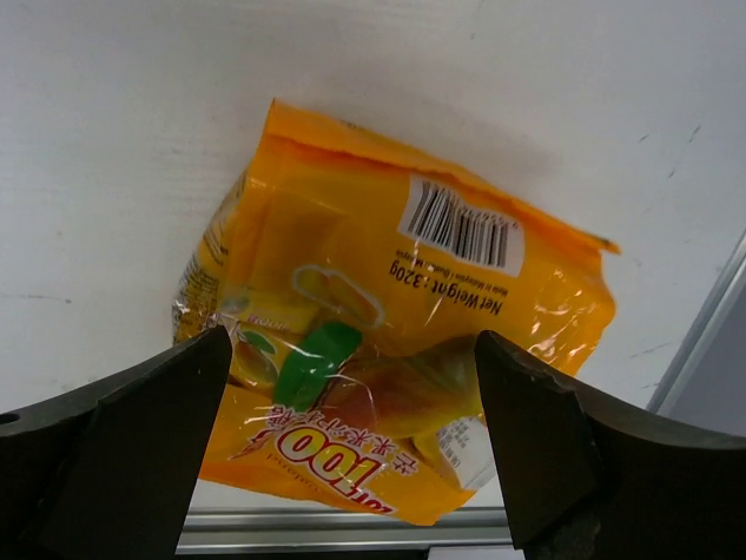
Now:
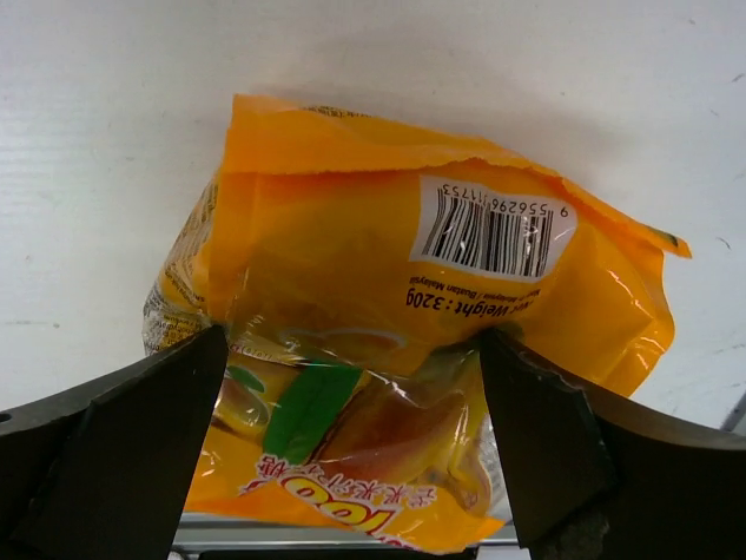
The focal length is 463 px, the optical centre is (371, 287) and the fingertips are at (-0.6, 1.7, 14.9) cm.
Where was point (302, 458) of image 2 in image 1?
[306, 406]
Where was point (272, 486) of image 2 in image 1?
[270, 450]
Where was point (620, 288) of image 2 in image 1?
[565, 284]
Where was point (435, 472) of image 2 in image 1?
[417, 445]
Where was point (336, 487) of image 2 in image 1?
[333, 430]
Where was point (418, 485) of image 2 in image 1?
[403, 449]
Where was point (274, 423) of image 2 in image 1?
[282, 378]
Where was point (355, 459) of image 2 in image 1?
[350, 408]
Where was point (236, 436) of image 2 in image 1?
[249, 391]
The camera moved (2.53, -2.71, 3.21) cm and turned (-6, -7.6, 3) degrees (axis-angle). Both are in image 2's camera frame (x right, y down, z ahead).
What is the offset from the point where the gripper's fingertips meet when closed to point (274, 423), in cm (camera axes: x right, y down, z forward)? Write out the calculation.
Match in image 1: (282, 378)
Lens distortion: small
Without the rotation = (282, 378) rotated by (6, 7.6, -3) degrees = (349, 330)
Disparity in y = 330 − 423 = -93 px
Pixels from centre = 330 − 287 = 43 px
Depth = (focal length × move down − pixels from centre × move ahead) ÷ disparity = (463 × (-2.71) − 43 × 3.21) ÷ (-93) = (-1254.73 − 138.03) ÷ (-93) = -1392.76 ÷ (-93) = 15.0 cm
Right of the camera = (x − centre x) × depth ÷ focal length = (274 − 371) × 15.0 ÷ 463 = -3.1 cm
Down from the camera = (y − centre y) × depth ÷ focal length = (423 − 287) × 15.0 ÷ 463 = 4.4 cm
Offset = (right, down, depth) − fingertips = (-3.1, 4.4, 15.0) − (-0.6, 1.7, 14.9) = (-2.5, 2.7, 0.1) cm
Between the fingers? maybe
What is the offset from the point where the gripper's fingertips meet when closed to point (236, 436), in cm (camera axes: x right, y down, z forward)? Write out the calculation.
Match in image 1: (249, 391)
Lens distortion: small
Without the rotation = (249, 391) rotated by (6, 7.6, -3) degrees = (319, 343)
Disparity in y = 343 − 436 = -93 px
Pixels from centre = 343 − 287 = 56 px
Depth = (focal length × move down − pixels from centre × move ahead) ÷ disparity = (463 × (-2.71) − 56 × 3.21) ÷ (-93) = (-1254.73 − 179.76) ÷ (-93) = -1434.49 ÷ (-93) = 15.4 cm
Right of the camera = (x − centre x) × depth ÷ focal length = (236 − 371) × 15.4 ÷ 463 = -4.5 cm
Down from the camera = (y − centre y) × depth ÷ focal length = (436 − 287) × 15.4 ÷ 463 = 5.0 cm
Offset = (right, down, depth) − fingertips = (-4.5, 5.0, 15.4) − (-0.6, 1.7, 14.9) = (-3.9, 3.3, 0.5) cm
Between the fingers? no
